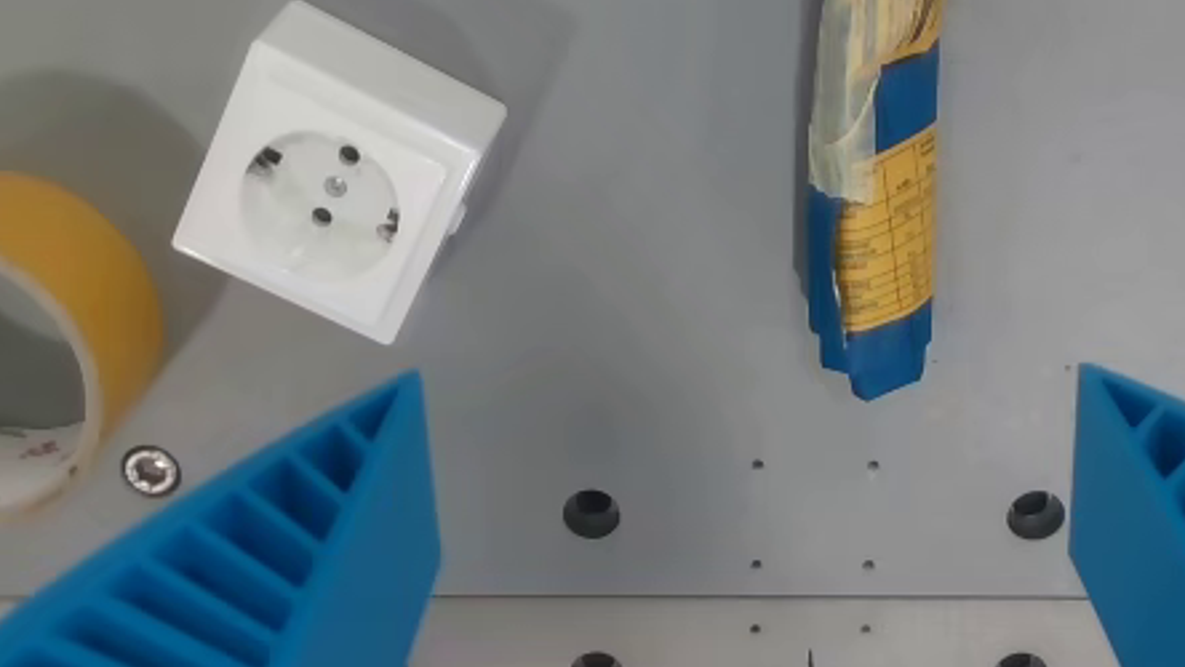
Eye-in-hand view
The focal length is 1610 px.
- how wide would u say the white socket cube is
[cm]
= 6.3
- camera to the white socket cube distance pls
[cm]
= 42.6
